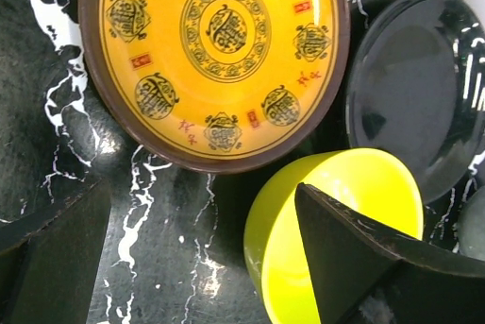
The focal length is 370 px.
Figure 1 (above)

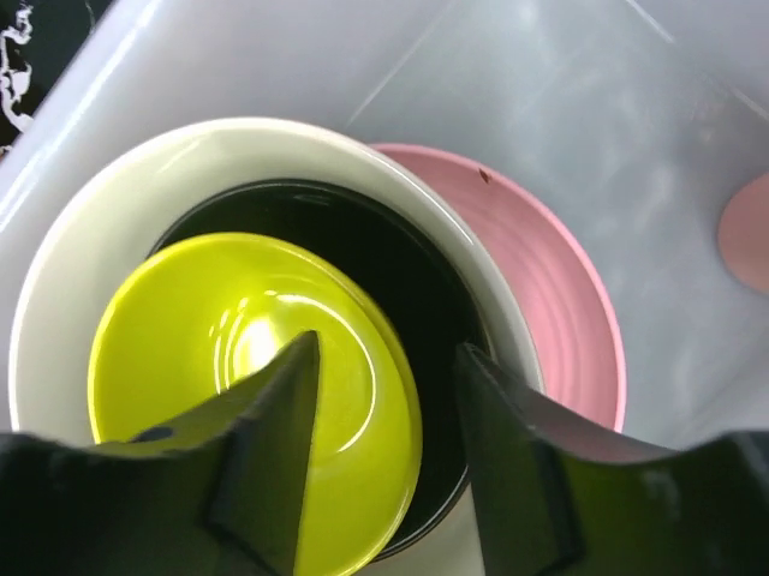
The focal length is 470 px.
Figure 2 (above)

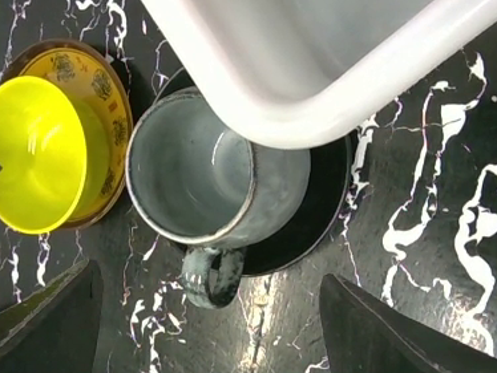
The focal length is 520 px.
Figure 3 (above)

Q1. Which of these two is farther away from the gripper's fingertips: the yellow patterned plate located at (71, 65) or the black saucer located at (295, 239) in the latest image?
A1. The yellow patterned plate.

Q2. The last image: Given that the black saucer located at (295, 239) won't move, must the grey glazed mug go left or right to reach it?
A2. Right.

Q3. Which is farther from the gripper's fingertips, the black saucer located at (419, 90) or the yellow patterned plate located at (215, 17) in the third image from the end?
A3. The black saucer.

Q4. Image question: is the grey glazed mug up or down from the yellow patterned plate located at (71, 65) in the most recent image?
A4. Down.

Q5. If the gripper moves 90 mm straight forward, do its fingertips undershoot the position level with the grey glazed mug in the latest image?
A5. Yes.

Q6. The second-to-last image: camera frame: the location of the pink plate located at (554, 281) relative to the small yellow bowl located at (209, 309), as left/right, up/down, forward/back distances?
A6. Right by 127 mm / up by 10 mm / forward by 28 mm.

